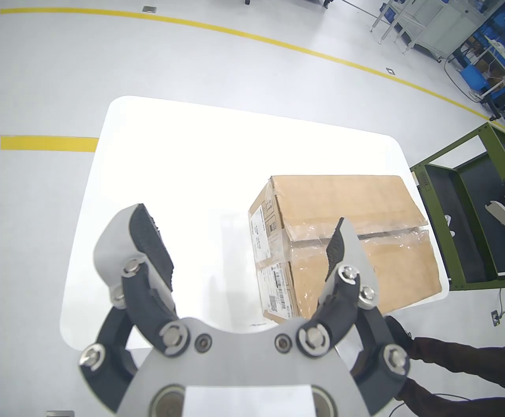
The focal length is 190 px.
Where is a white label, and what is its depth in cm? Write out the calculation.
Position in the image: (257, 222)
Edge pixels: (254, 212), (263, 259)
Apparent size = √((263 - 254)² + (259 - 212)²) = 48 px
True size ≈ 10.0 cm
Distance from the camera = focal length · true size / apparent size = 190 · 10.0 / 48 = 39.6 cm
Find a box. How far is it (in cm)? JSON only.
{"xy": [295, 215], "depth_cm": 30.3}
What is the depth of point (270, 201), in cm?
33.3
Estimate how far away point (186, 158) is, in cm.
47.7
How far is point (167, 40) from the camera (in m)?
1.481
